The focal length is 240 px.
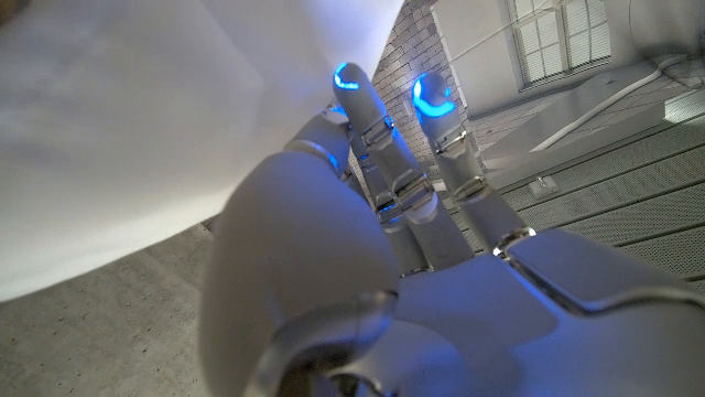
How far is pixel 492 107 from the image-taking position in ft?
2.048

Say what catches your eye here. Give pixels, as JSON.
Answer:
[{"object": "white fabric", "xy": [144, 145]}]

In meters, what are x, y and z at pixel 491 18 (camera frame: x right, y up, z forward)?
(0.302, 0.386, 0.533)

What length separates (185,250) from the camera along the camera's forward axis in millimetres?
913

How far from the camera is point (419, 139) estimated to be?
2.277 feet

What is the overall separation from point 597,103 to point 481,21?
0.340m

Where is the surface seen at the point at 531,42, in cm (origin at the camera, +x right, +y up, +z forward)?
(39.7, 34.5, 54.5)

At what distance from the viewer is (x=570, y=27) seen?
527mm

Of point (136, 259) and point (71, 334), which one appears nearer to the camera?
point (71, 334)

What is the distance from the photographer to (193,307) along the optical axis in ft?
2.815

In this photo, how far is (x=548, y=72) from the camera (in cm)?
57.0

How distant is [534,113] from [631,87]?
7.69 inches

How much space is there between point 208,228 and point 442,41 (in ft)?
3.218

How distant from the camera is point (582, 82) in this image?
57.0 cm

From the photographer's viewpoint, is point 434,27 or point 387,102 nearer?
point 434,27

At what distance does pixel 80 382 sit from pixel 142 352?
0.122 m

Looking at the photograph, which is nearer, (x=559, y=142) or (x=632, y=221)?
(x=559, y=142)

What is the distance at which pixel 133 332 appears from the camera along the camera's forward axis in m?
0.721
